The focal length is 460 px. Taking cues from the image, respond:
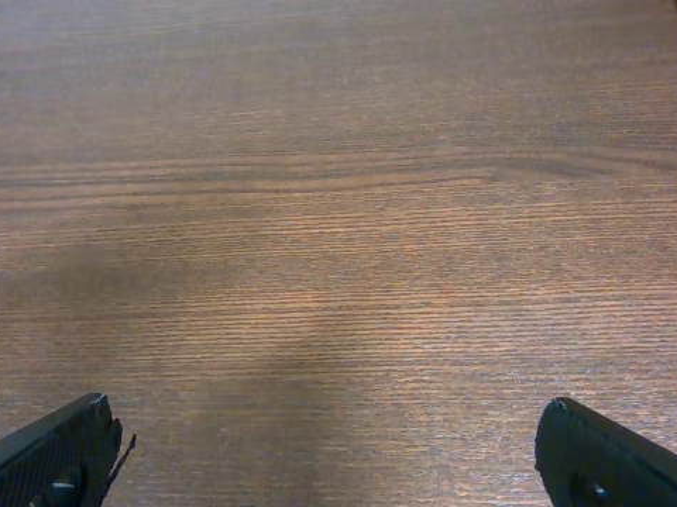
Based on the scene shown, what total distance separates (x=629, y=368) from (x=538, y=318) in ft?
0.128

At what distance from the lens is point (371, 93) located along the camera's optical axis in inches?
11.44

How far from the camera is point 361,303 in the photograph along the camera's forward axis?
0.211 meters

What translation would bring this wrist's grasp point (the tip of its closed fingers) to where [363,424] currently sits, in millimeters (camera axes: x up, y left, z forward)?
(-34, -13, 88)

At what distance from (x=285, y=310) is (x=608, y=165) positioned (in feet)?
0.617

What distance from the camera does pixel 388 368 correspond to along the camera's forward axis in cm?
19.4

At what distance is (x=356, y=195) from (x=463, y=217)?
2.23 inches

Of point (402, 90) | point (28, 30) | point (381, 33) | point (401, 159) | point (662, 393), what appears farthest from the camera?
point (28, 30)

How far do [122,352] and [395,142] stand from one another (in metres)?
0.181

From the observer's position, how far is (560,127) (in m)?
0.265

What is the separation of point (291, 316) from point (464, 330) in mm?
77

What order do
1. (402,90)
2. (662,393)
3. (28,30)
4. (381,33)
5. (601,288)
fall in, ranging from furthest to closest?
(28,30), (381,33), (402,90), (601,288), (662,393)

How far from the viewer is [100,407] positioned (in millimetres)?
89

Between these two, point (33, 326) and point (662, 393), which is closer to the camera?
point (662, 393)

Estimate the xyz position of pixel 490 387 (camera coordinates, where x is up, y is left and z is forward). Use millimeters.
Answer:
(-55, -61, 187)

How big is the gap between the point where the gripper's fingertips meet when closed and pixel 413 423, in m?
0.098

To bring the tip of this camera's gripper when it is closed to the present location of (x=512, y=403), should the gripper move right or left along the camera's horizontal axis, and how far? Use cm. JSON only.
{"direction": "right", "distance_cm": 7.2}

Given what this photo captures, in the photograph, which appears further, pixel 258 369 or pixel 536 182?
pixel 536 182

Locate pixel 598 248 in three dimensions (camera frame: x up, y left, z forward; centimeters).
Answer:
(0.2, -12.3, 21.9)

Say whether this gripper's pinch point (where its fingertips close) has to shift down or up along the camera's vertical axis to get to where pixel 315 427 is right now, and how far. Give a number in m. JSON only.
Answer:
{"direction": "down", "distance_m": 0.035}

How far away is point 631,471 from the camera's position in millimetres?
69

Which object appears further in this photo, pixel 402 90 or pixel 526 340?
pixel 402 90

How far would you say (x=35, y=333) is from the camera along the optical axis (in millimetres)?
212

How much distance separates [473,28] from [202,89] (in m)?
0.193

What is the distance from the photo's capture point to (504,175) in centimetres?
24.8

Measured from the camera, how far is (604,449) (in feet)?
0.247

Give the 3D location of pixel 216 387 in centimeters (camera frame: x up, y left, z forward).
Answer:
(-5.7, 5.2, 19.4)
